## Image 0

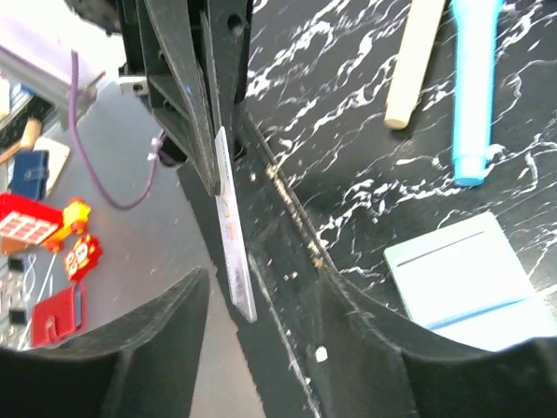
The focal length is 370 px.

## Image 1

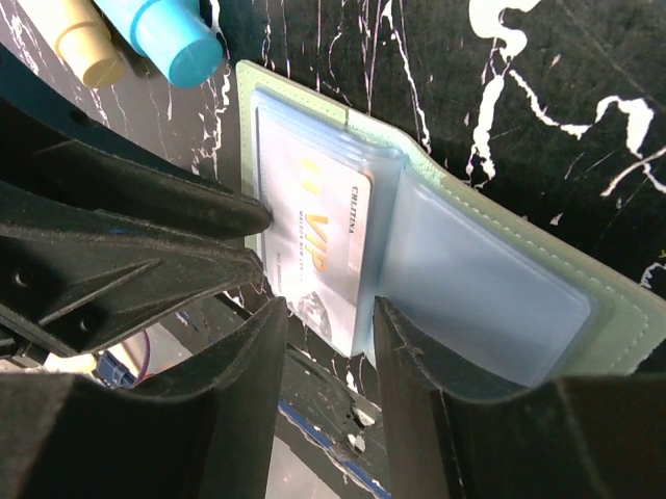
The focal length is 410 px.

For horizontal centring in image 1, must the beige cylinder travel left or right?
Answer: right
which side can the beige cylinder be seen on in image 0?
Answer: right
